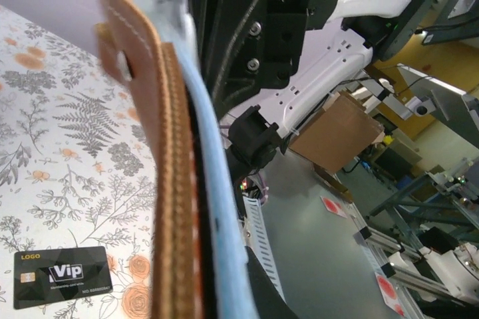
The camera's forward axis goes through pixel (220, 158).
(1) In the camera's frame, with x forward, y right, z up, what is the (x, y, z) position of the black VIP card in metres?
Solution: (0.277, -0.156, -0.113)
